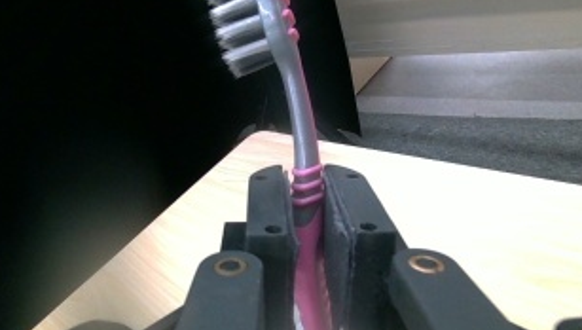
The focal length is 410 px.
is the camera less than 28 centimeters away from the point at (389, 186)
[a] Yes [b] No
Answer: [b] No
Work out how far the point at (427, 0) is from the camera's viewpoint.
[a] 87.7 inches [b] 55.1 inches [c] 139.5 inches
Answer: [b] 55.1 inches
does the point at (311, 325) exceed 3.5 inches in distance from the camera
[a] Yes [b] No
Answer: [a] Yes
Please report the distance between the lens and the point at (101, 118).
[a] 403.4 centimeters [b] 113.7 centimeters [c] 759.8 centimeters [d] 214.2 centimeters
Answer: [b] 113.7 centimeters
